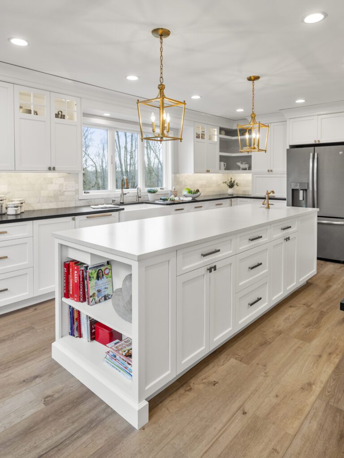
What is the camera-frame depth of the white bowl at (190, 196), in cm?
582.4
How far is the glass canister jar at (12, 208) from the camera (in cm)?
348.2
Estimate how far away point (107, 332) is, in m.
2.238
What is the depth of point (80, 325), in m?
2.334
